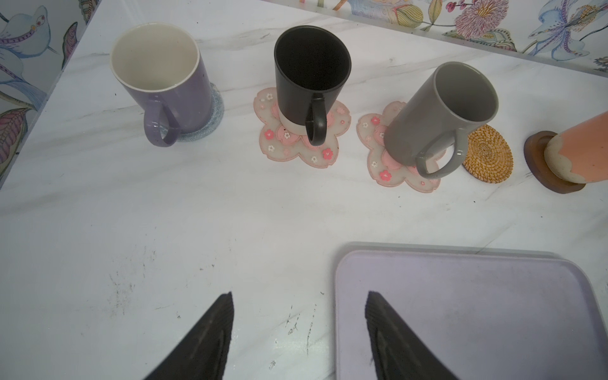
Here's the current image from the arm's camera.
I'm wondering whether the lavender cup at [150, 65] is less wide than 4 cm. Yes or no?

no

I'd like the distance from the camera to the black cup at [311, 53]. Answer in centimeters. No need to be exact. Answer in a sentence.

The black cup at [311, 53] is at a depth of 27 cm.

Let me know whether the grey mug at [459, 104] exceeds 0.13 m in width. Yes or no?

no

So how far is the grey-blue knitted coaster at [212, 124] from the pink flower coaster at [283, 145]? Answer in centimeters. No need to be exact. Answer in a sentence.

The grey-blue knitted coaster at [212, 124] and the pink flower coaster at [283, 145] sit about 10 cm from each other.

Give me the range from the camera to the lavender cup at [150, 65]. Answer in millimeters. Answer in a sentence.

The distance between the lens and the lavender cup at [150, 65] is 260 mm.

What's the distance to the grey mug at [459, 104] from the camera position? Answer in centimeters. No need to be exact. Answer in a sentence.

The grey mug at [459, 104] appears at a camera distance of 28 cm.

